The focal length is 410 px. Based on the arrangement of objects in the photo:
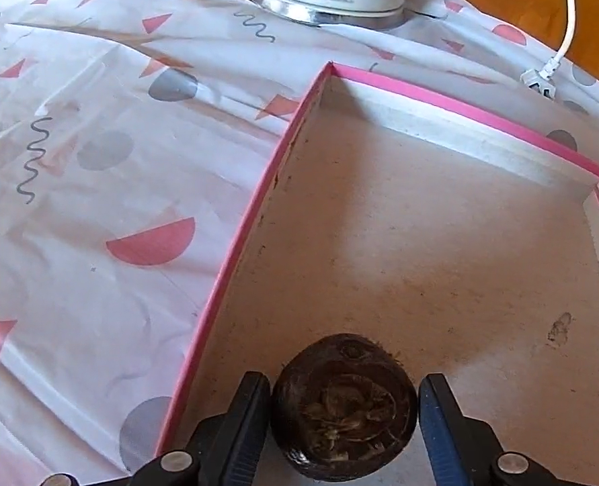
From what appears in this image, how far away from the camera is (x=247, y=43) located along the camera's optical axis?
0.864 feet

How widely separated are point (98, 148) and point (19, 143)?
2.16 inches

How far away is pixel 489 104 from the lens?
0.806ft

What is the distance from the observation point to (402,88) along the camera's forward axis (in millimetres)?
215

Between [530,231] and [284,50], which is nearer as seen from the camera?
[530,231]

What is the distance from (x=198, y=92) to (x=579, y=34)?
0.391 metres

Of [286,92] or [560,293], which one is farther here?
[286,92]

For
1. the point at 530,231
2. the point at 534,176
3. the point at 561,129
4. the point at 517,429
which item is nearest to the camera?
the point at 517,429

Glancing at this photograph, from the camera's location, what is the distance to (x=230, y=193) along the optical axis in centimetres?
18.5

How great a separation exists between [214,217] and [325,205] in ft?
0.159

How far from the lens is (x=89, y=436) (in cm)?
11.1

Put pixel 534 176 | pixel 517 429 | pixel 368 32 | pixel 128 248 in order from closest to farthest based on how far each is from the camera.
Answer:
pixel 517 429
pixel 128 248
pixel 534 176
pixel 368 32

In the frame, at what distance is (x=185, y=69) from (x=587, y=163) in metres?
0.258

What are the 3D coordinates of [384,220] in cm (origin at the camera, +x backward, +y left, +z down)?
(-18.3, -3.8, -1.0)

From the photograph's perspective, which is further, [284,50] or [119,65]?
[284,50]

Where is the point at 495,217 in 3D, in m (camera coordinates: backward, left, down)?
(-0.198, -0.101, -0.015)

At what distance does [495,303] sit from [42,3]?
481 millimetres

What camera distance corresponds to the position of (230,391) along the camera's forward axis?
0.127m

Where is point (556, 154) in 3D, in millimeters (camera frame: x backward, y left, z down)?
(-211, -153, -57)

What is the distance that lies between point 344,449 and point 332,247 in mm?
89

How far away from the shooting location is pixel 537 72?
291mm

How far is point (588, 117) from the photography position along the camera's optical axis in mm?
321

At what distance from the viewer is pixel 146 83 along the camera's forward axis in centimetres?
22.9
